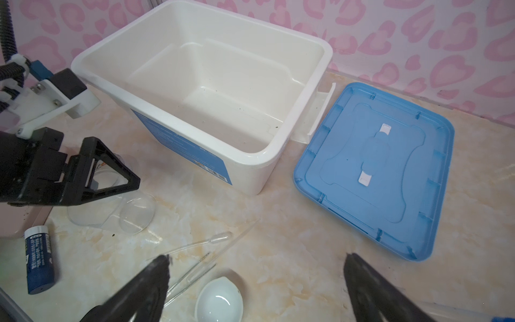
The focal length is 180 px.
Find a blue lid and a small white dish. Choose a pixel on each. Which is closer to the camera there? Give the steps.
Blue lid: pixel (372, 168), depth: about 35.9 cm
Small white dish: pixel (219, 306), depth: about 25.6 cm
Compare the depths: 25.6 < 35.9
Answer: small white dish
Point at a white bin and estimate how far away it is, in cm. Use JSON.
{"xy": [215, 75], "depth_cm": 42.7}
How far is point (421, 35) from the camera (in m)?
0.400
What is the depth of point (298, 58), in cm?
30.2
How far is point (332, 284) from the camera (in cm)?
27.5
